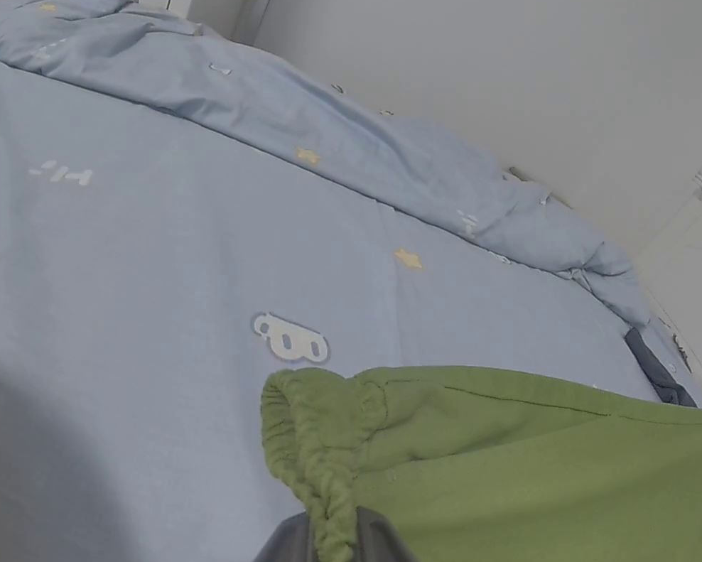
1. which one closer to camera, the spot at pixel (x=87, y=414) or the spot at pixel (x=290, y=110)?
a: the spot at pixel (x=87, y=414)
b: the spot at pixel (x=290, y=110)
a
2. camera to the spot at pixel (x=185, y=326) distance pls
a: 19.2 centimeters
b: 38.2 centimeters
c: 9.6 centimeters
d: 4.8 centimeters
a
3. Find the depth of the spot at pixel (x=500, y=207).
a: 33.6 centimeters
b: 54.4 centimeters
b
